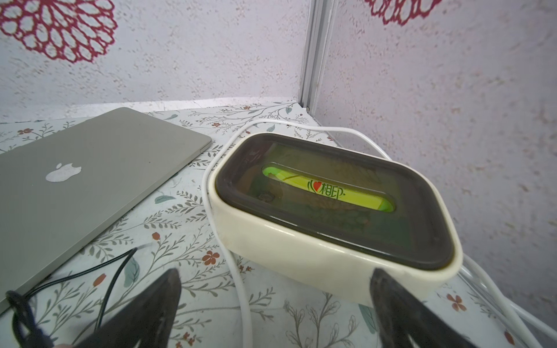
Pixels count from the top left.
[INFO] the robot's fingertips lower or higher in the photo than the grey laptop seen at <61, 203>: lower
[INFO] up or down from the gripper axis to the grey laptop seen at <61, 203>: down
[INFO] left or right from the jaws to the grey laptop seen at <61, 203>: left
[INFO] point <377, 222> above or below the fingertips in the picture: above
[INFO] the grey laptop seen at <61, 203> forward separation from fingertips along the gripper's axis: 106 millimeters
